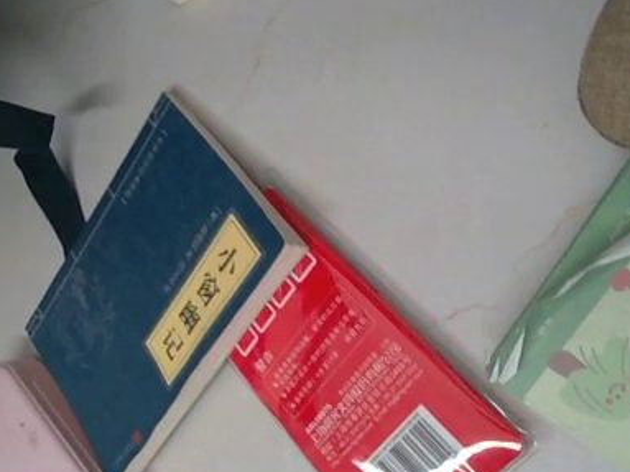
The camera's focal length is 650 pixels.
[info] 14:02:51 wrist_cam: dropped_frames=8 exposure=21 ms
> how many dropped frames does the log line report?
the log line reports 8 dropped frames.
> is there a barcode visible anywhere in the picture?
yes, there's a barcode near the bottom of the picture.
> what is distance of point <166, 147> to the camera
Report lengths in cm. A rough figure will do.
34
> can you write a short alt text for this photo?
a few items, including a book and some packaging, lie scattered on a pale surface.
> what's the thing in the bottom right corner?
a green packet with a cartoon face on it
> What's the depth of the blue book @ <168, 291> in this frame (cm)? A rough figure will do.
33
